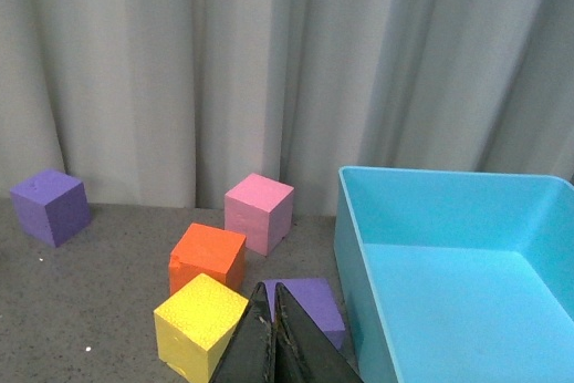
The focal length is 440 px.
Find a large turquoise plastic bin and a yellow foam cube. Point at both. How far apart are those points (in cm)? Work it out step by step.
Large turquoise plastic bin: pixel (467, 291), depth ~ 45.7 cm
Yellow foam cube: pixel (200, 328), depth ~ 33.3 cm
Offset in the image plane ~ 27.2 cm
Depth offset = 45.7 - 33.3 = 12.4 cm
Total distance = sqrt(offset in the image plane**2 + depth offset**2) = sqrt(27.2**2 + 12.4**2) = 29.9 cm
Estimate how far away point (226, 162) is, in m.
0.574
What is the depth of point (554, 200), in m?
0.466
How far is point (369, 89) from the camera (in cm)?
49.8
